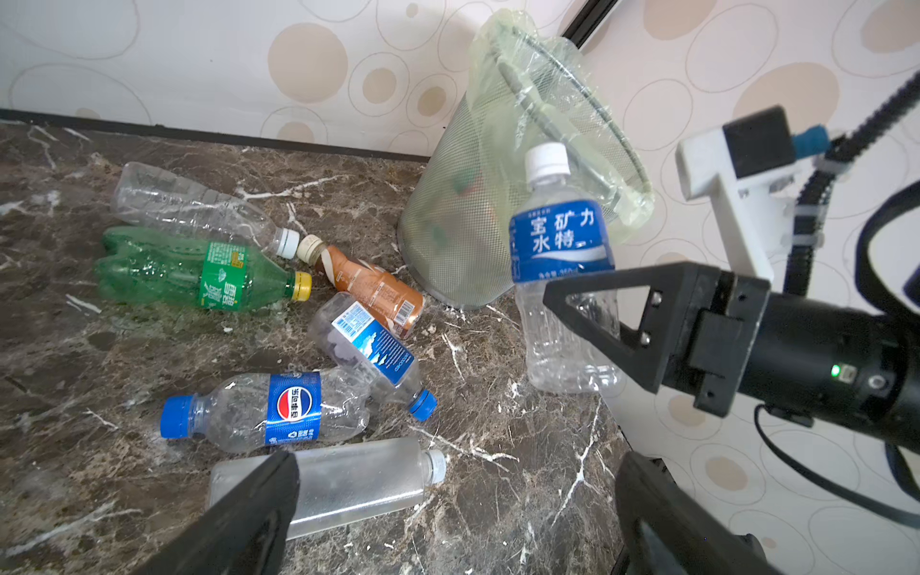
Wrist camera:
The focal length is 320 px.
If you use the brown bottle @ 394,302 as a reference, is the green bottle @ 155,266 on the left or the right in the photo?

left

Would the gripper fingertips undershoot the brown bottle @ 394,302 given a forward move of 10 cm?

Yep

